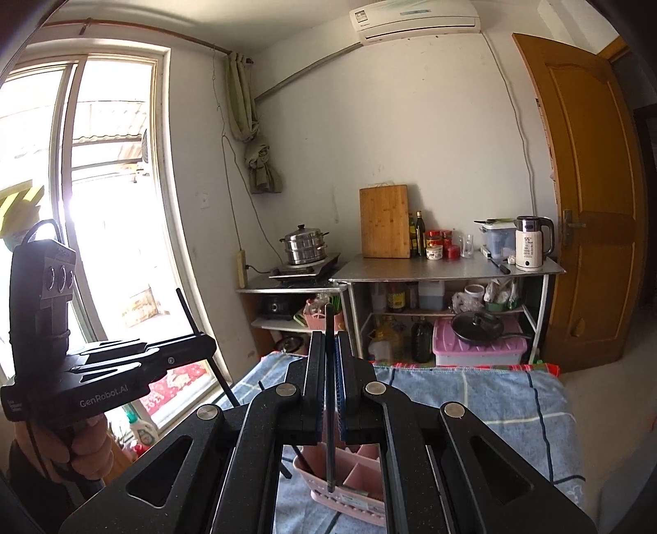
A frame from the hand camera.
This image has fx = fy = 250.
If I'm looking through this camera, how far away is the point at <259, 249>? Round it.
171 centimeters.

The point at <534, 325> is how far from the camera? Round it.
Somewhere near 97 centimeters.

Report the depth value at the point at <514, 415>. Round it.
Around 32 centimeters.

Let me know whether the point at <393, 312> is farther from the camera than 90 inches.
no

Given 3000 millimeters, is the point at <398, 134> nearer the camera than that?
yes

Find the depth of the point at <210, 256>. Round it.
The camera is 137 centimeters from the point at <210, 256>.

